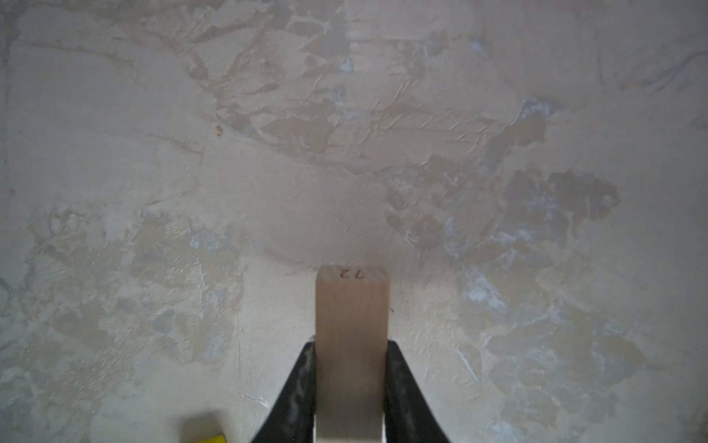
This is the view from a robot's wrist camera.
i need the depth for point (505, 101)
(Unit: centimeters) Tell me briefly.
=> The camera sees point (505, 101) at a depth of 14.2 cm.
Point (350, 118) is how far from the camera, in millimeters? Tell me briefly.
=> From the viewpoint of this photo, point (350, 118) is 148 mm away.
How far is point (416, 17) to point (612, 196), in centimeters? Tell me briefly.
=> Straight-line distance, point (416, 17) to point (612, 196): 14.5 cm.
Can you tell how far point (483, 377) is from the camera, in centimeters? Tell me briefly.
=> The depth of point (483, 377) is 14.0 cm.
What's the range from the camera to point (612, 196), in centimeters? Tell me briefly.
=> The estimated depth of point (612, 196) from the camera is 13.8 cm.
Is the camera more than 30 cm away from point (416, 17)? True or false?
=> False
